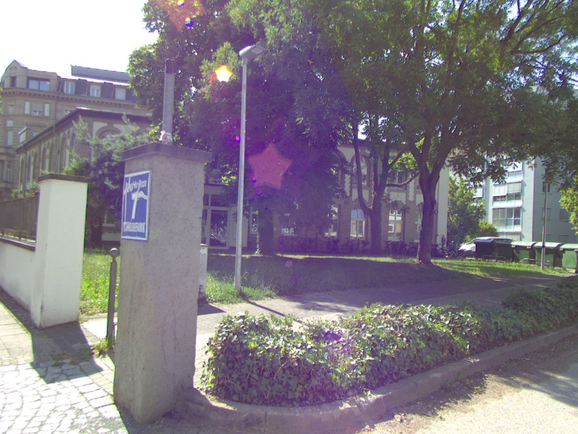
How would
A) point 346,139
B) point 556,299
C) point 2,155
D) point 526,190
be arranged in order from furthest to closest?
point 526,190
point 2,155
point 346,139
point 556,299

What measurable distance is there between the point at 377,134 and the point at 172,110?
5732 millimetres

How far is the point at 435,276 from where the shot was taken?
12668 millimetres

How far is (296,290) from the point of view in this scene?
8877 millimetres

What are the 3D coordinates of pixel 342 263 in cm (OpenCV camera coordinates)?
(192, 164, 1534)

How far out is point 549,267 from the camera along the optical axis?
19.3 m

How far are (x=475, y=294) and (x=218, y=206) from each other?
17494mm

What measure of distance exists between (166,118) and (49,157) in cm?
3233

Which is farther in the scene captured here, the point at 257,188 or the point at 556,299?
the point at 257,188

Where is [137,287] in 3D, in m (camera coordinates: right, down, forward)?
(-2.78, 1.24, 7.55)

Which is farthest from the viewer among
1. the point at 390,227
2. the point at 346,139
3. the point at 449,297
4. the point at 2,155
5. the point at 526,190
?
the point at 526,190

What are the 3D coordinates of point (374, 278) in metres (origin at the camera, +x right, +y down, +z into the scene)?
(2.26, 1.57, 11.23)

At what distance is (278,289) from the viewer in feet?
28.5

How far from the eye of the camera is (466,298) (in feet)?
29.4

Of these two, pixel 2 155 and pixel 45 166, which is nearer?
pixel 45 166

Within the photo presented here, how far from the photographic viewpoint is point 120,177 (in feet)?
59.9

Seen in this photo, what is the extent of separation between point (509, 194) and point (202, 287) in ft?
184

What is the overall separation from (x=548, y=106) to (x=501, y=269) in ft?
33.0

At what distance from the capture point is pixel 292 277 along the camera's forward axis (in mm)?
10247

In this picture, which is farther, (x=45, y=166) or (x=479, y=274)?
(x=45, y=166)

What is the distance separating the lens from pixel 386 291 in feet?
30.9

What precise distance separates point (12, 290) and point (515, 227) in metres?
57.3

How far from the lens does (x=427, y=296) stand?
9.07 m
